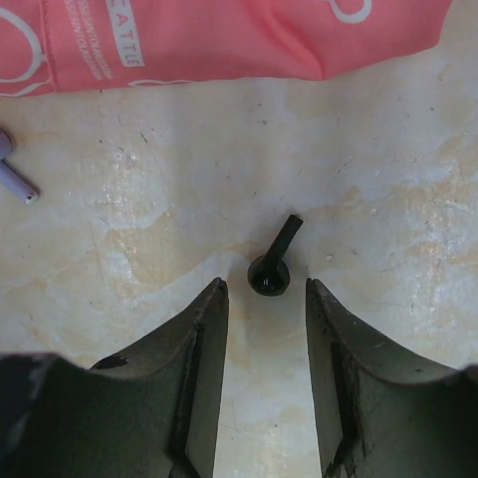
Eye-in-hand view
Q1. What's the forward offset of the pink bag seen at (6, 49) from the fingertips along the tool axis? Report lengths in millimeters.
A1. 13

Q2. How far do I shift left or right to line up with the pink bag? Report lengths in millimeters. Use signs: + is right.
A2. -64

Q3. Can you tell me the distance from the gripper's fingers to the black earbud seen at (267, 274)? Report lengths in millimeters.
A3. 8

